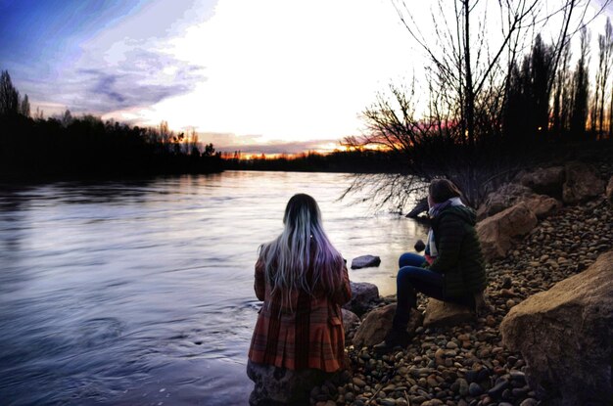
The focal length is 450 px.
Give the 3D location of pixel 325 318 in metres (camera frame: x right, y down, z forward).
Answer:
(0.17, 1.01, 3.94)

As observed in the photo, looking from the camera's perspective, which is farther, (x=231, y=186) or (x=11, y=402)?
(x=231, y=186)

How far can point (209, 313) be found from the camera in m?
8.54

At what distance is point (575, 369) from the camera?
2.86m

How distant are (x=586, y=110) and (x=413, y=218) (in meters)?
20.0

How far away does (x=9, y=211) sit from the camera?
27391 mm

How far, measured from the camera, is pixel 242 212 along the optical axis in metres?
30.1

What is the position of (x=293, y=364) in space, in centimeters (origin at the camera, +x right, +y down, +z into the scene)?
(-11, 141, 390)

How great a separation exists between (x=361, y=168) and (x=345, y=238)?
357 centimetres

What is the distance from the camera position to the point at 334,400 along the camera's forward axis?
4023 mm

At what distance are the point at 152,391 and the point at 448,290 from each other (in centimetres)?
357

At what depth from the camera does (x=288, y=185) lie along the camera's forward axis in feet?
235

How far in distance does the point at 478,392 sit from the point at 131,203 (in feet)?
111

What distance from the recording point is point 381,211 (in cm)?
2534

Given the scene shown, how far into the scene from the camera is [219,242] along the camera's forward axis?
18.4 m

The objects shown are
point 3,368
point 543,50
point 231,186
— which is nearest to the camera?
point 3,368

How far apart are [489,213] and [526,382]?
7387 millimetres

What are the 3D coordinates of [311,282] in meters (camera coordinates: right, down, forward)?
(0.05, 0.68, 3.84)

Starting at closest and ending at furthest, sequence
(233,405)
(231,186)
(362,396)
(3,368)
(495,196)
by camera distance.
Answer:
(362,396), (233,405), (3,368), (495,196), (231,186)

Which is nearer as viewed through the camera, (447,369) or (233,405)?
(447,369)

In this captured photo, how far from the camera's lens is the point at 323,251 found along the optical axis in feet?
12.6

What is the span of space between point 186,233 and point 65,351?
14004mm

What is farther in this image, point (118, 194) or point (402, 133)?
point (118, 194)
